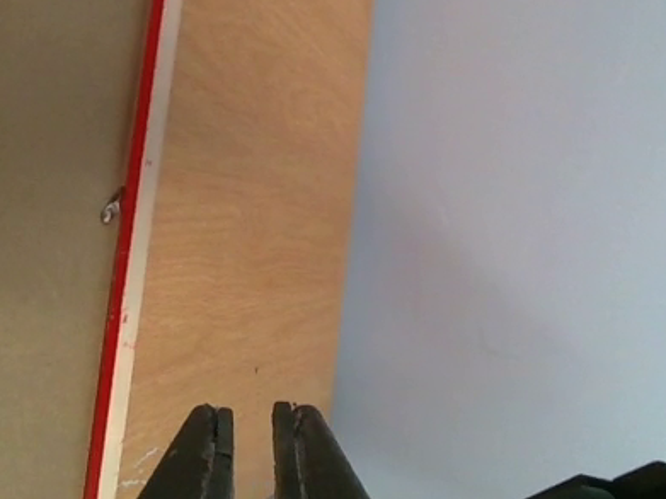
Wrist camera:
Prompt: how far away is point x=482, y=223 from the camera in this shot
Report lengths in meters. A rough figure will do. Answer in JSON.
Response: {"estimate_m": 0.73}

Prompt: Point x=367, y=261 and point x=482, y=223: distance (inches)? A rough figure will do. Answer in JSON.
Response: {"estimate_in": 5}

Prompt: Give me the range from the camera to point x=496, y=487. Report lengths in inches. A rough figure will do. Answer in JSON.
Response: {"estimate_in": 29}

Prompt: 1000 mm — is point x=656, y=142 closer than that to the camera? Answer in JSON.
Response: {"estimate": true}

